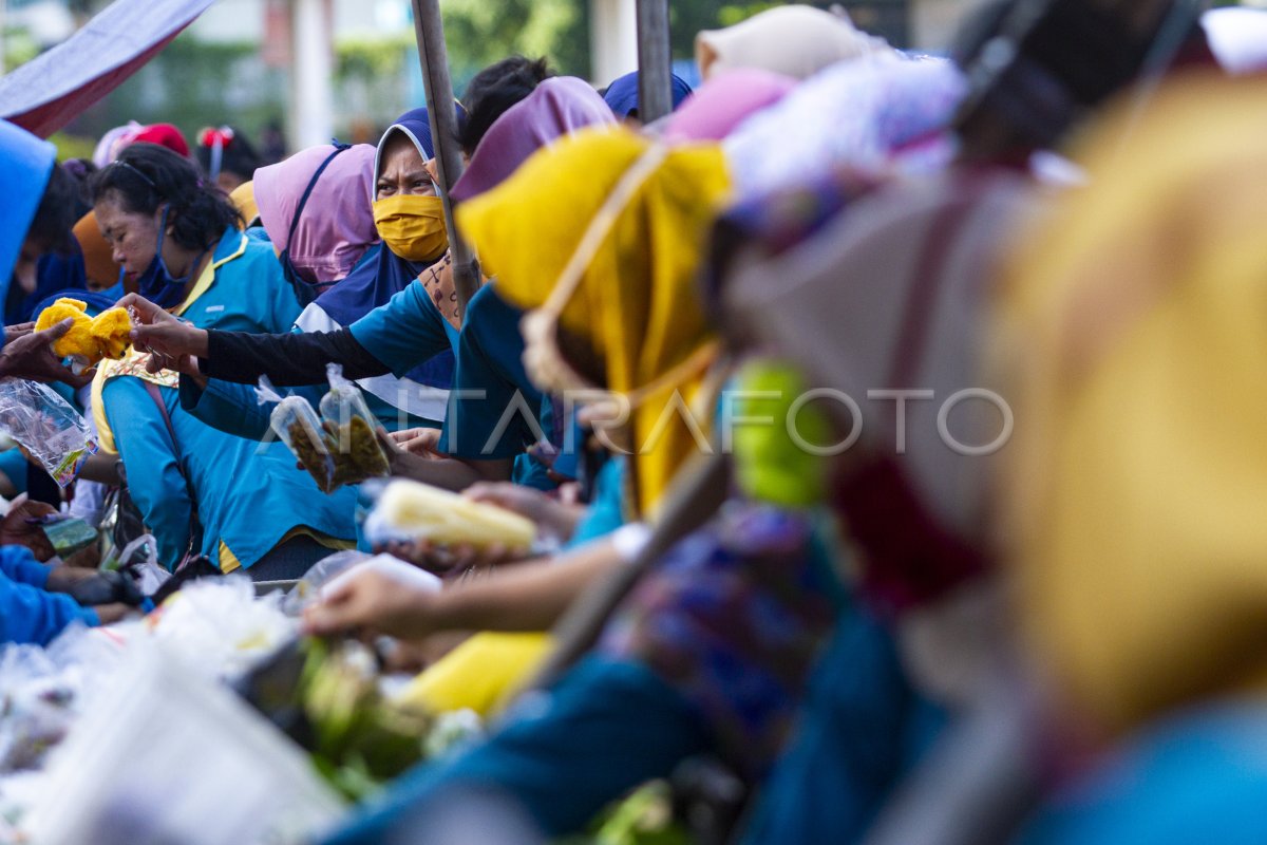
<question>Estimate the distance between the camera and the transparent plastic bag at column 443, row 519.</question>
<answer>9.5 feet</answer>
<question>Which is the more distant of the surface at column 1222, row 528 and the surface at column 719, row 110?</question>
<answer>The surface at column 719, row 110</answer>
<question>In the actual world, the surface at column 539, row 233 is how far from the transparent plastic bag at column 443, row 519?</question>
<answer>1.2 feet</answer>
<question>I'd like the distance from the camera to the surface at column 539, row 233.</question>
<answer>9.4 feet</answer>
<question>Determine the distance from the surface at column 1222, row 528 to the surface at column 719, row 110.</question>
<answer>4.1 feet</answer>
